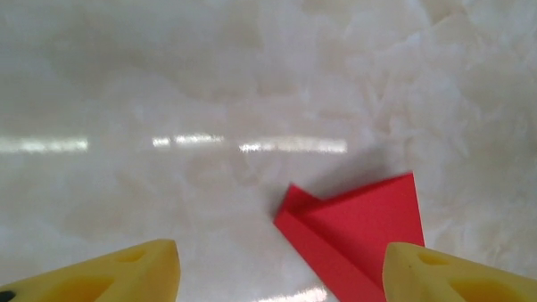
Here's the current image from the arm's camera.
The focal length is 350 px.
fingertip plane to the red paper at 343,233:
7.3 cm.
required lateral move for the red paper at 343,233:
Right.
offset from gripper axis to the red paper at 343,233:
3.2 cm right; 5.8 cm down.
